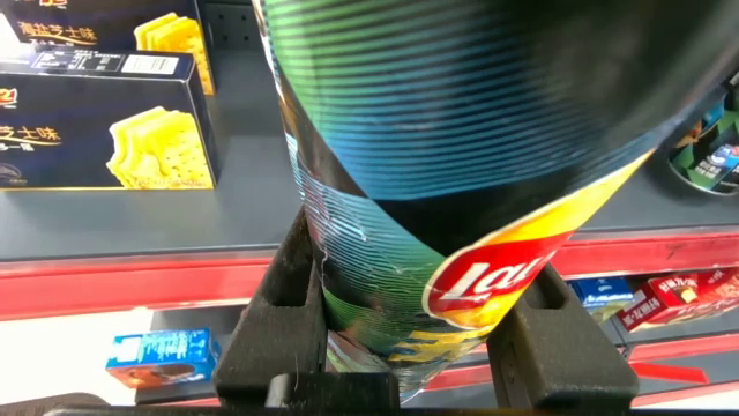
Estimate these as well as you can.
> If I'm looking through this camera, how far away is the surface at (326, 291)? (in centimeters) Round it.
8
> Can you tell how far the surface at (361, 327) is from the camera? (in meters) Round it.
0.08
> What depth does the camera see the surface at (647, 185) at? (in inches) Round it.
15
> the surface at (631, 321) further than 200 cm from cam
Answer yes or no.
No
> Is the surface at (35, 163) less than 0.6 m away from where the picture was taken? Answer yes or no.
Yes
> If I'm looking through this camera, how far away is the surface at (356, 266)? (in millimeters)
65
